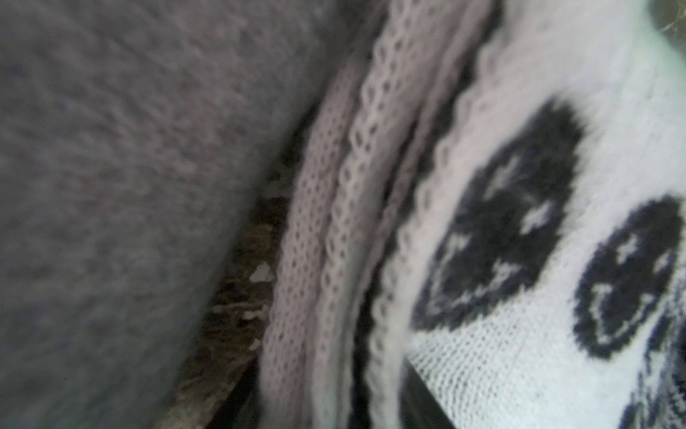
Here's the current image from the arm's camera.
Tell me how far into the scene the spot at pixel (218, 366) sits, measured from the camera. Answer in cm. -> 9 cm
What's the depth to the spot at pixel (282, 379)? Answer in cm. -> 6 cm
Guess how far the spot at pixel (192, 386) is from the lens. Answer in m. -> 0.08 m
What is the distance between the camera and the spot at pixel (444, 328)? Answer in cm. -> 9 cm
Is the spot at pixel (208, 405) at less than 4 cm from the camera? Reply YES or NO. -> NO
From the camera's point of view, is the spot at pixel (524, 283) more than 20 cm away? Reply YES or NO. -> NO
